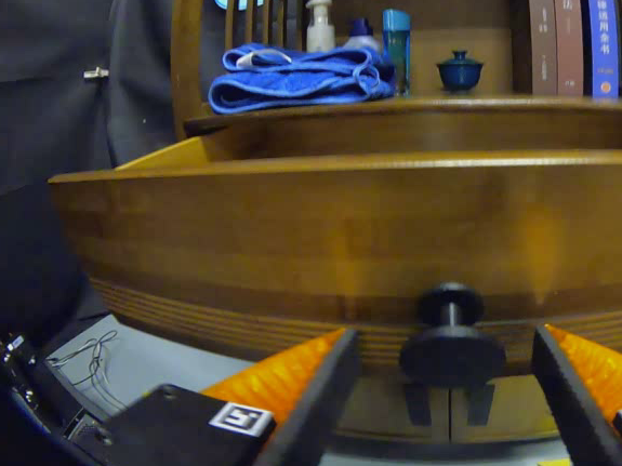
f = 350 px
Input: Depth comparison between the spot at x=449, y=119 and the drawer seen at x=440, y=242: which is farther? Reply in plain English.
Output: My answer is the spot at x=449, y=119.
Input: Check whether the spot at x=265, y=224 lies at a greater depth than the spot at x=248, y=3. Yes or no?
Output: No
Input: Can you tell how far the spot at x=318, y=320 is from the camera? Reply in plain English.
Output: Around 16.5 cm.
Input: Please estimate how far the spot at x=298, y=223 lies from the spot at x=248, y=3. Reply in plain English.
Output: Straight line: 43.2 cm.
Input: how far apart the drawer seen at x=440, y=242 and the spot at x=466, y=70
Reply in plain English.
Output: I get 41.0 cm.
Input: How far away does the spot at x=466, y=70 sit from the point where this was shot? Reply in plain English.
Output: The depth is 40.2 cm.
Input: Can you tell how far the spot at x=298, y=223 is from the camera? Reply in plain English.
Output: Close to 14.0 cm.
